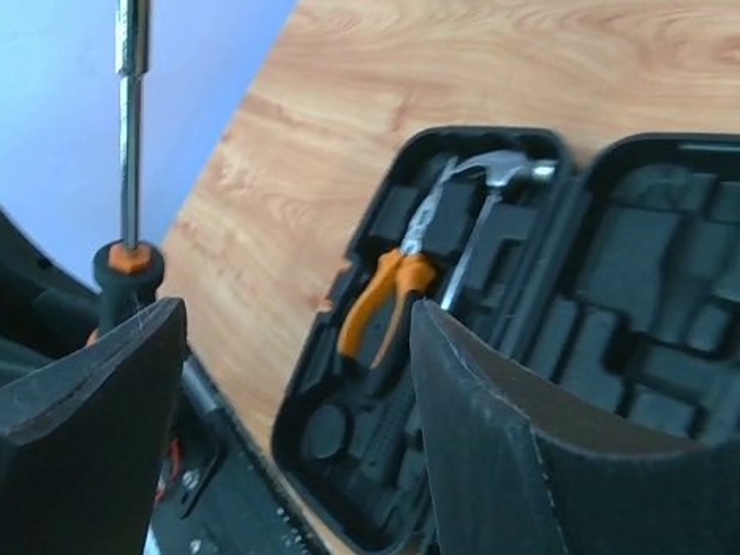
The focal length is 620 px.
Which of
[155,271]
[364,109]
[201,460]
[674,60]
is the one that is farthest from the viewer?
[364,109]

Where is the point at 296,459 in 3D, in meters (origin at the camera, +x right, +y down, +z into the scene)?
(-0.049, 0.120, 0.414)

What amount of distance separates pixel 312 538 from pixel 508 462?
0.365 meters

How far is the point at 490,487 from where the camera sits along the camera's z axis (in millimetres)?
87

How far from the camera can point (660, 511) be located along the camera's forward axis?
0.051 metres

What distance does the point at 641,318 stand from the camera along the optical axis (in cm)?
29.2

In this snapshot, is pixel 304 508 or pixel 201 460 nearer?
pixel 304 508

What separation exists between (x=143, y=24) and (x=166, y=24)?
2.112ft

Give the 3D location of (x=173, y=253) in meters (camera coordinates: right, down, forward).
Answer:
(-0.238, -0.029, 0.727)

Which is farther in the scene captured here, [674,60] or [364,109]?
[364,109]

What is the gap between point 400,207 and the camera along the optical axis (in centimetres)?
42.1

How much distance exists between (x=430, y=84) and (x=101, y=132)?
0.444 m

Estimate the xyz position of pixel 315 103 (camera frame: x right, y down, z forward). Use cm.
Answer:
(-5.6, -17.8, 61.7)

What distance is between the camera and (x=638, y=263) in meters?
0.303

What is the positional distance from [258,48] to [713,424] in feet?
2.308

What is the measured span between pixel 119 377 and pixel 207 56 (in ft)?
2.426

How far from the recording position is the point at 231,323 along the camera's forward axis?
0.572 metres

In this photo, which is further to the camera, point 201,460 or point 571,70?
point 201,460

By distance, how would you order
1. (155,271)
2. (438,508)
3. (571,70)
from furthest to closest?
1. (571,70)
2. (155,271)
3. (438,508)

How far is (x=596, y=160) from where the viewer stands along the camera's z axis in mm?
316

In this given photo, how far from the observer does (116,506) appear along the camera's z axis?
0.333ft

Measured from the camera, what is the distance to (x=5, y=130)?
0.667 meters

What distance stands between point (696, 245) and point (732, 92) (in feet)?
0.296
